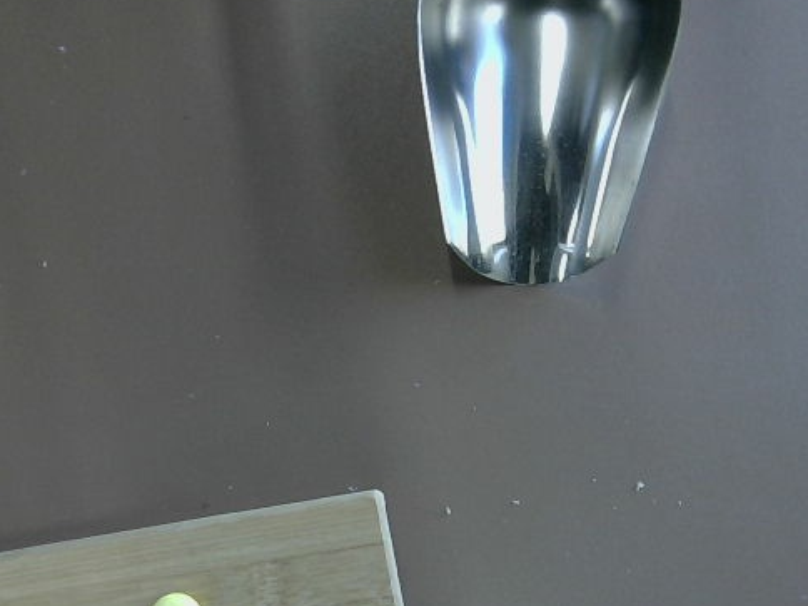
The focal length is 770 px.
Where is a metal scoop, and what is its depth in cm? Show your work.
Pixel: (548, 124)
Opposite edges: (429, 136), (651, 136)
Apparent size = 651 - 429 = 222 px
True size ~ 8.7 cm
Depth = focal length * true size / apparent size = 770 * 8.7 / 222 = 30.2 cm
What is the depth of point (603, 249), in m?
0.31
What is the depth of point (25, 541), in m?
0.35
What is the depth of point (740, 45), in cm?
31.6
